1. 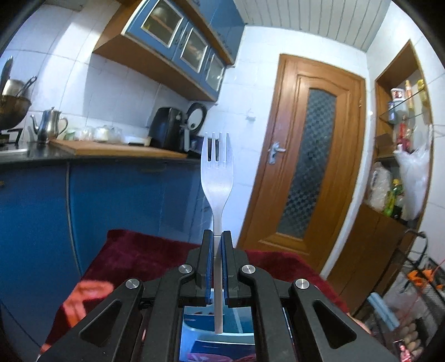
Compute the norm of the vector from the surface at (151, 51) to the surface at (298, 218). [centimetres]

Approximately 155.7 cm

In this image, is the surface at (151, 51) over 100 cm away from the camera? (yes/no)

No

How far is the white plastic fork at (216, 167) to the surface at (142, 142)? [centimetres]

Approximately 85.9 cm

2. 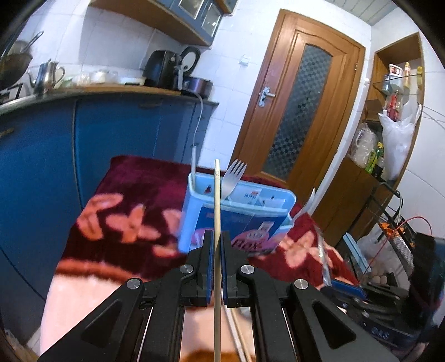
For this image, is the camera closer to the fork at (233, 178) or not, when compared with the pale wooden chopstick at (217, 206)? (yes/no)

No

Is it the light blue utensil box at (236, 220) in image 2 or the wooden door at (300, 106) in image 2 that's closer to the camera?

The light blue utensil box

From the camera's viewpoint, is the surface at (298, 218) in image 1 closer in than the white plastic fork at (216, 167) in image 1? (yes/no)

No

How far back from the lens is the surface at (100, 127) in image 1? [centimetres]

Approximately 66.9 cm

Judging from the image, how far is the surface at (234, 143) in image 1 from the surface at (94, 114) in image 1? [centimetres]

Approximately 112.0 cm

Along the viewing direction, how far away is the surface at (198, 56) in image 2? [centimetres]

Approximately 117.3 cm

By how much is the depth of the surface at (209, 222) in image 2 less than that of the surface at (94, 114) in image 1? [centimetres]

50.2 cm

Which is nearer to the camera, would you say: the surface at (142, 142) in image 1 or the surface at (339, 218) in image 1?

The surface at (142, 142) in image 1

